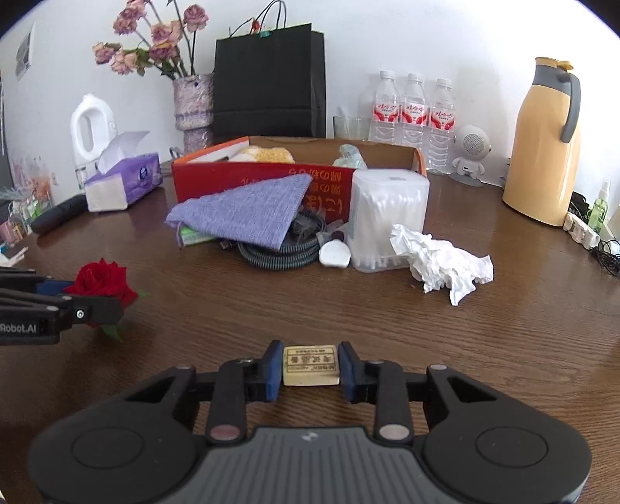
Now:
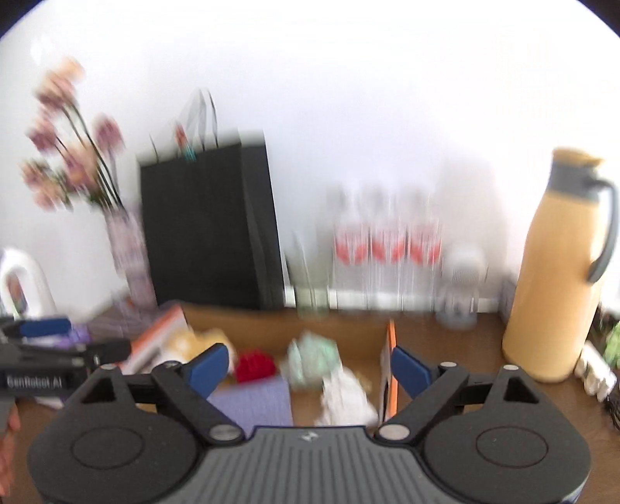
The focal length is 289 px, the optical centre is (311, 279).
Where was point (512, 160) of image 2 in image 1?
[513, 75]
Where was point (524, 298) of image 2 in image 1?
[517, 156]
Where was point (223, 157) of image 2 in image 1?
[294, 33]
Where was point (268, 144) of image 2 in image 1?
[325, 36]
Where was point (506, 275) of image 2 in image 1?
[507, 160]
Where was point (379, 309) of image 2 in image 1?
hidden
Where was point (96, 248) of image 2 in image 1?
[147, 124]
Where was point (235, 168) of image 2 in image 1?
[305, 43]
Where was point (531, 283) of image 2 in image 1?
[521, 148]
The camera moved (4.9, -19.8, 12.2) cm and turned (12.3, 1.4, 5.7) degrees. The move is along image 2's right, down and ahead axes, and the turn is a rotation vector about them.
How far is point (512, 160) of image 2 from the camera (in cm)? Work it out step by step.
Match in image 1: (513, 75)
Lens distortion: too large to triangulate
Depth: about 38.8 cm
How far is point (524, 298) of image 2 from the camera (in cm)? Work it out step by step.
Match in image 1: (517, 156)
Lens distortion: too large to triangulate
Depth: about 32.1 cm
